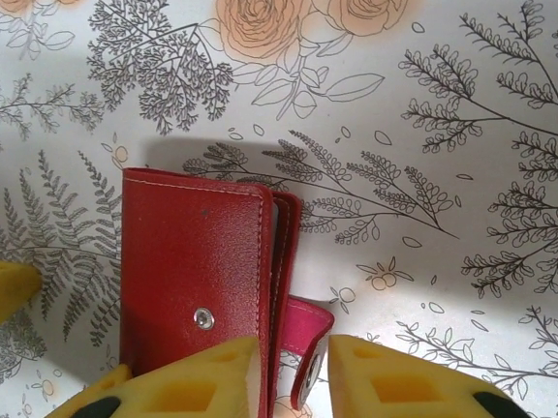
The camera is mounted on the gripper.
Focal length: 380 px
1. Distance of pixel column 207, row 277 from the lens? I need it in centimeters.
It's roughly 14 cm from the lens.
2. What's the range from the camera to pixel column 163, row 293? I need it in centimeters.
Depth: 15 cm.
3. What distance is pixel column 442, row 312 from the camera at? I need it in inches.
I'd estimate 5 in.
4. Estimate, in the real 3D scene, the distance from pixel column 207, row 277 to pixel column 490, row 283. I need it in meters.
Approximately 0.10 m.
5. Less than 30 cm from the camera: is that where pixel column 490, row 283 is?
yep
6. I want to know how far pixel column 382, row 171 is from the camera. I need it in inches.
Close to 5 in.
